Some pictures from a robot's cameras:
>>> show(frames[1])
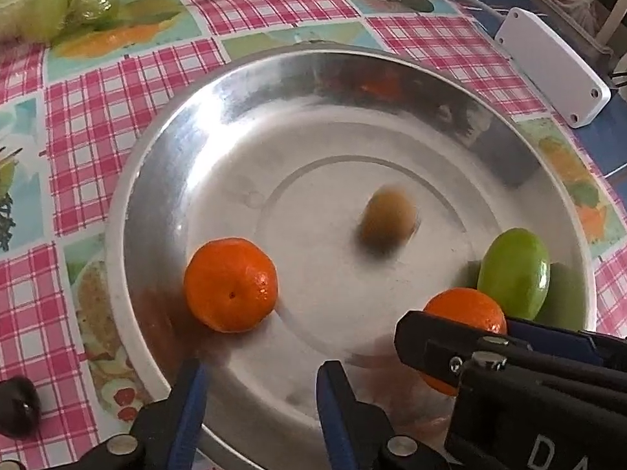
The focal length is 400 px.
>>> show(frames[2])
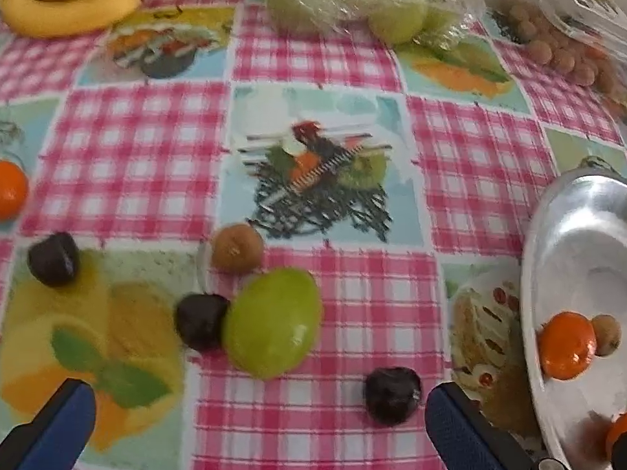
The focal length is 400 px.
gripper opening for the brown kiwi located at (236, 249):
27 mm
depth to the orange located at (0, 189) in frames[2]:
201 mm
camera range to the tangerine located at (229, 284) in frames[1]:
149 mm
